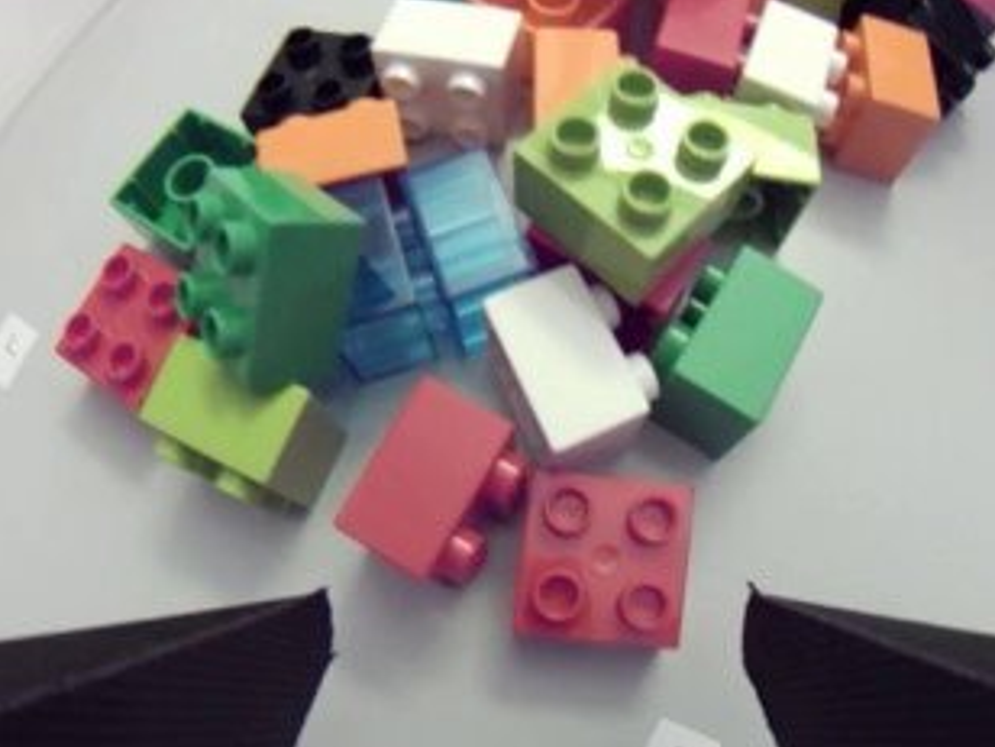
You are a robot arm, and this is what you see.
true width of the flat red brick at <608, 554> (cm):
3
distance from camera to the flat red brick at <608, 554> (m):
0.13
